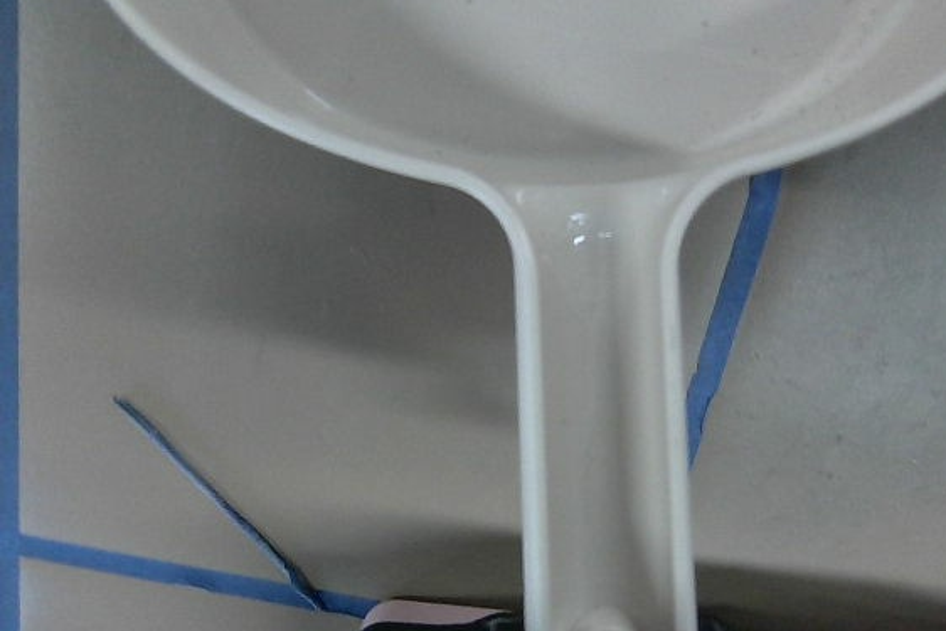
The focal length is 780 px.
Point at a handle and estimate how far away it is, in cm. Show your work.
Pixel: (608, 534)
Endpoints: (524, 492), (686, 488)
Apparent size = √((686 - 524)² + (492 - 488)²) = 162 px
Physical size ≈ 3.1 cm
Distance from the camera = focal length · physical size / apparent size = 780 · 3.1 / 162 = 14.9 cm
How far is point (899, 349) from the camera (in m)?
0.27
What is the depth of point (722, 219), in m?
0.25
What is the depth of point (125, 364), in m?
0.27
